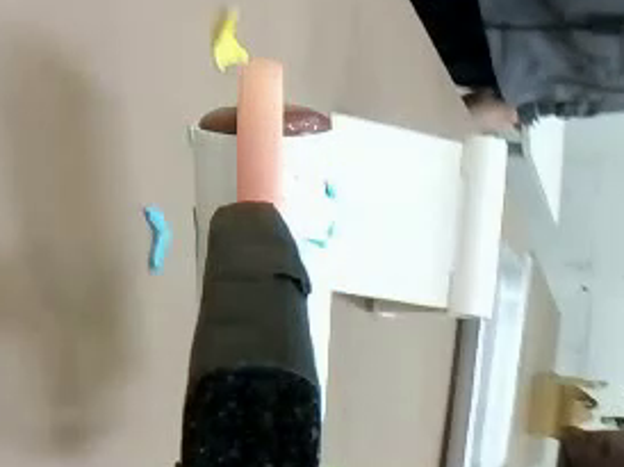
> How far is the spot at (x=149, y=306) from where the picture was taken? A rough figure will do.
Close to 32 centimetres.
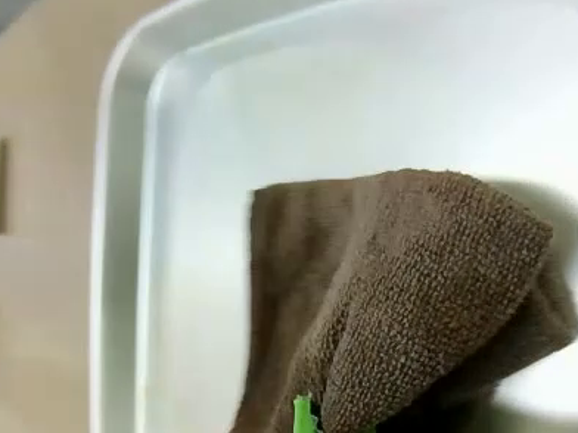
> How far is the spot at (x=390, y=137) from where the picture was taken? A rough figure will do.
Close to 20 centimetres.
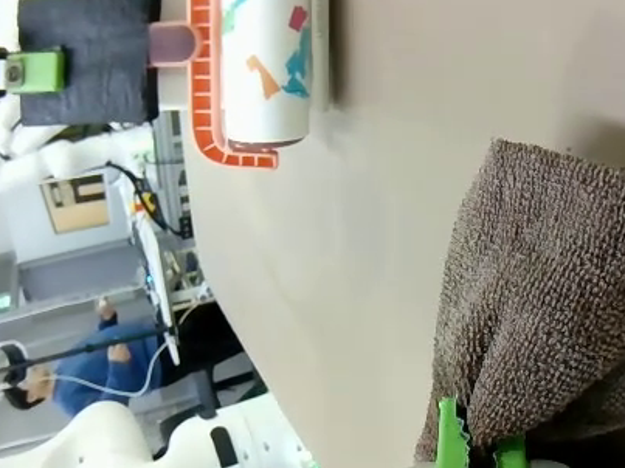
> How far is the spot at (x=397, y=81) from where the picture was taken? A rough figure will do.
Close to 25 centimetres.
